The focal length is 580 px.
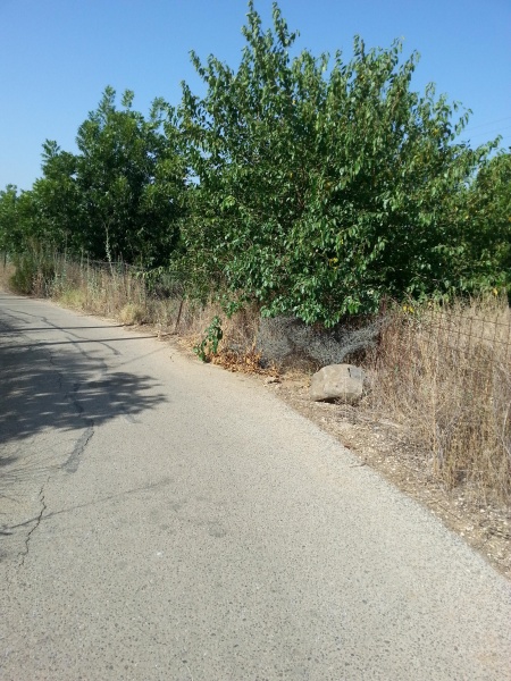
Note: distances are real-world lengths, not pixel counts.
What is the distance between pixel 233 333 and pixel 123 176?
10.5m

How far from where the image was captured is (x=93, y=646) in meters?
2.71

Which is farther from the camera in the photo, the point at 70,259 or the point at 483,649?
the point at 70,259

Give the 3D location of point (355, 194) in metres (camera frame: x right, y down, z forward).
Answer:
(1.31, -1.90, 7.61)

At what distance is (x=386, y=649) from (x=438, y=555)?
969 mm

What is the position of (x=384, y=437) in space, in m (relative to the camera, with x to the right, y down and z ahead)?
(1.25, 0.94, 5.66)

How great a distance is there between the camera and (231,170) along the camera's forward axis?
26.8 ft

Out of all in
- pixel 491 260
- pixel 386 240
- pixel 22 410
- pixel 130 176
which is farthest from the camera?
pixel 130 176

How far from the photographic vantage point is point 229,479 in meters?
4.64

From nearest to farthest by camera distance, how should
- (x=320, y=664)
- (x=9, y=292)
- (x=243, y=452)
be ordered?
(x=320, y=664) < (x=243, y=452) < (x=9, y=292)

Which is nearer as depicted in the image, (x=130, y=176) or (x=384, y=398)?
(x=384, y=398)

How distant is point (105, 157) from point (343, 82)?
11.2m

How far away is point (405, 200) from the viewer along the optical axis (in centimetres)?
726

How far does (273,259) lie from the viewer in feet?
25.4

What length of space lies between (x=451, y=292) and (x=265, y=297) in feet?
8.90

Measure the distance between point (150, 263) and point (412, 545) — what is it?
15.0m

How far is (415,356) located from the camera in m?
6.40

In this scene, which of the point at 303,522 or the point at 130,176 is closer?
the point at 303,522

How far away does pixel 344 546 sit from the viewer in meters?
3.65

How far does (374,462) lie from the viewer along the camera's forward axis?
5.12 m

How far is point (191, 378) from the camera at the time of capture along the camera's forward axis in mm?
8164

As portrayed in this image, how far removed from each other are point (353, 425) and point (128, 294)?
9.81 meters

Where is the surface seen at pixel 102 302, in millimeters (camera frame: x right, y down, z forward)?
(-4046, -1008, 15469)
